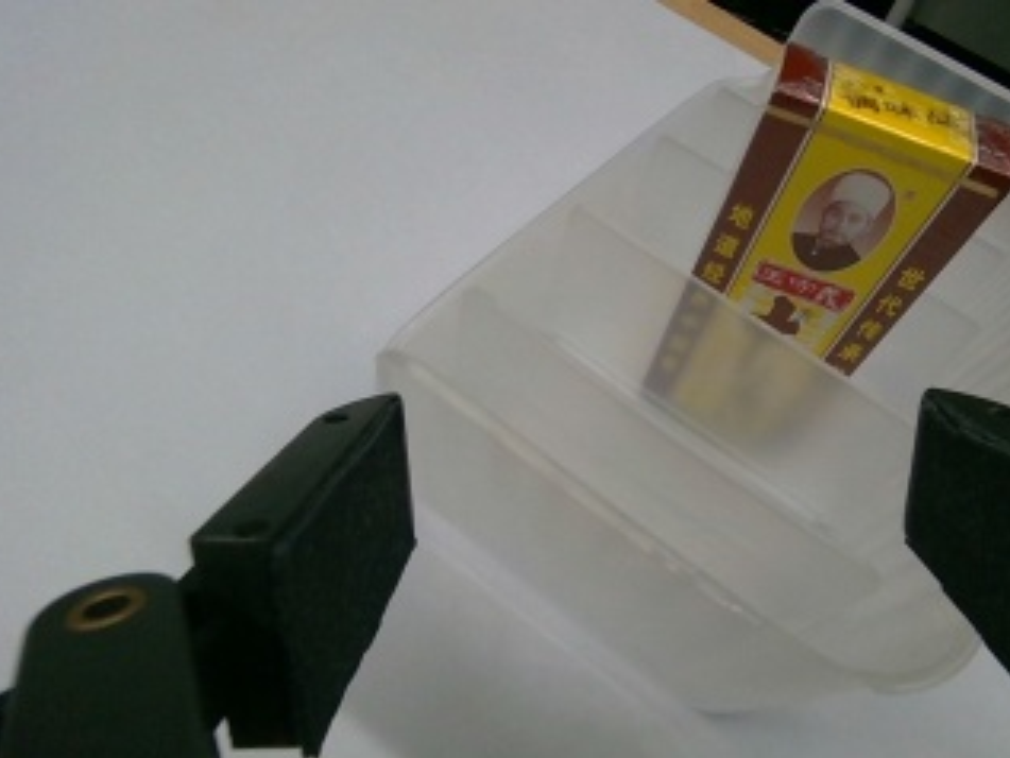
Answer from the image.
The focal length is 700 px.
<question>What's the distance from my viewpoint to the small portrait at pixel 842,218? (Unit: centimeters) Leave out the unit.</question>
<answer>17.4</answer>
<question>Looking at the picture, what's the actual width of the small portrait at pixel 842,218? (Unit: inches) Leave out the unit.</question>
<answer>1.2</answer>
